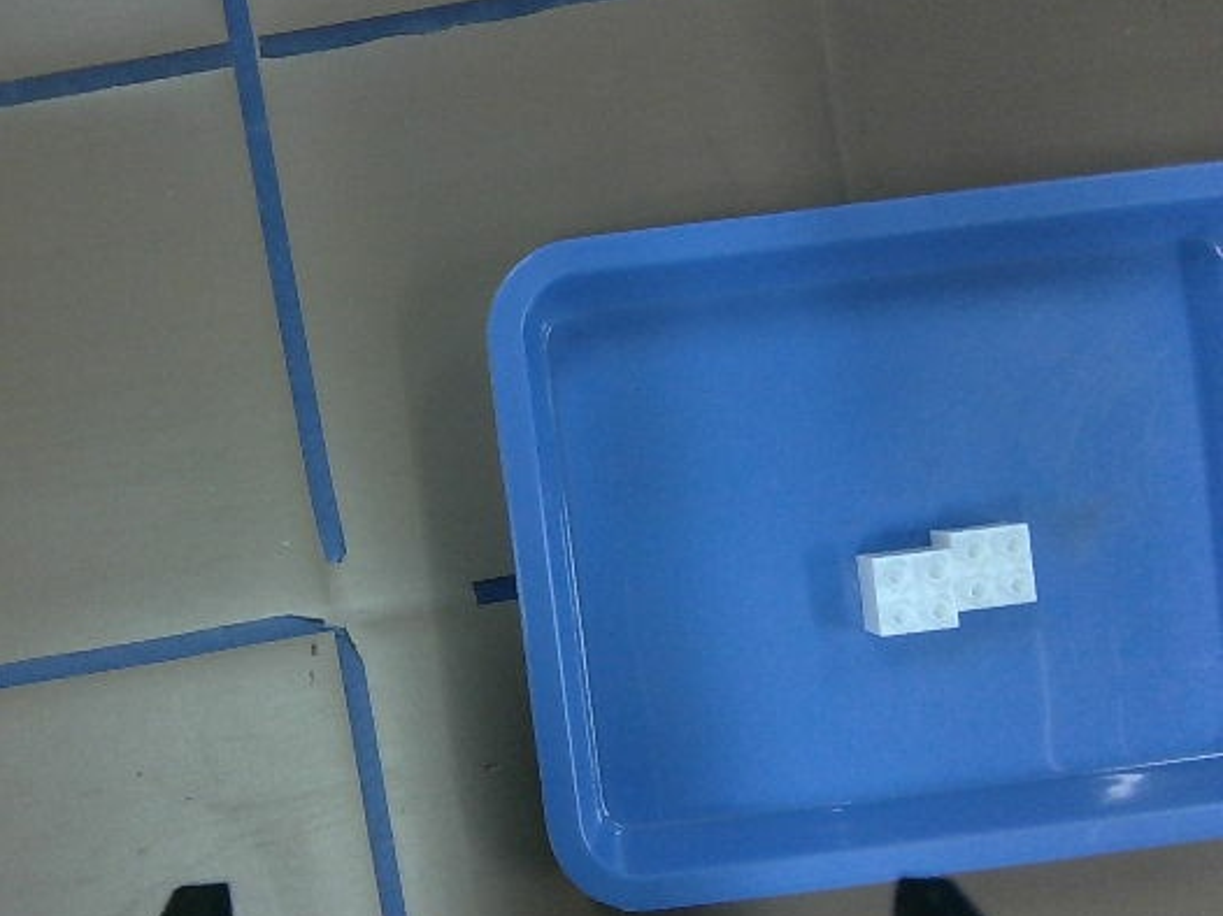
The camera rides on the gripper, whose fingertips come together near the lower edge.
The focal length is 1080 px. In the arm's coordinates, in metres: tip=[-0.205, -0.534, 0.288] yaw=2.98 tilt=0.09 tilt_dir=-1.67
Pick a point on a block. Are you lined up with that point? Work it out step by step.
Block: at (905, 584)
Where the gripper would land: (521, 640)
Error right in the picture ≈ 0.155 m
Error up in the picture ≈ 0.019 m
Picture right, in the arm's axes = (cos(yaw), sin(yaw)) = (cos(2.98), sin(2.98)) = (-0.987, 0.161)
Picture up, in the arm's axes = (-sin(yaw), cos(yaw)) = (-0.161, -0.987)
Move = error right * picture right + error up * picture up = 0.155 * (-0.987, 0.161) + 0.019 * (-0.161, -0.987) = (-0.156, 0.006) m
New position = tip + move = (-0.205, -0.534) + (-0.156, 0.006) = (-0.361, -0.528) m
Distance to move = sqrt((-0.156)^2 + 0.006^2) = 0.156 m
Lined up (within 0.02 m)? 0.156 >= 0.02, so no
